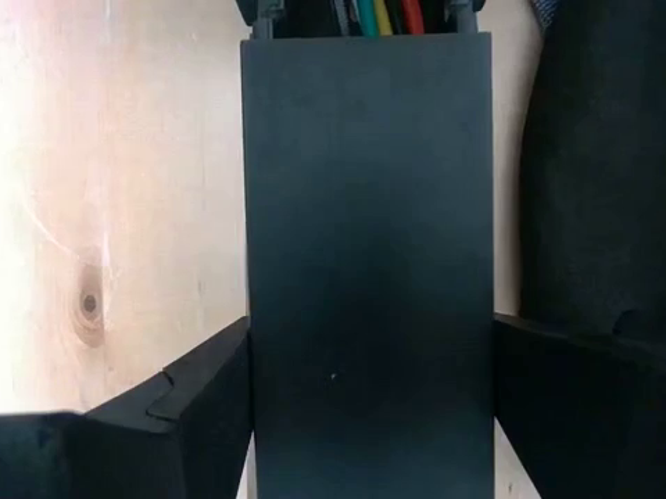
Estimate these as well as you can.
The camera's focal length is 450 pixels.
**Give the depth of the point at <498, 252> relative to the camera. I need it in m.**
About 0.14 m.

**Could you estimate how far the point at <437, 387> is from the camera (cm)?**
About 9 cm.

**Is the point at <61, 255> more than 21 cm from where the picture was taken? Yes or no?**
No.

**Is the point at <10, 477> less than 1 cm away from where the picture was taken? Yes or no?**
No.

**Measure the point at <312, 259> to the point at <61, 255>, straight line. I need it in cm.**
About 10 cm.

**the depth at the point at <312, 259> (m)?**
About 0.09 m.

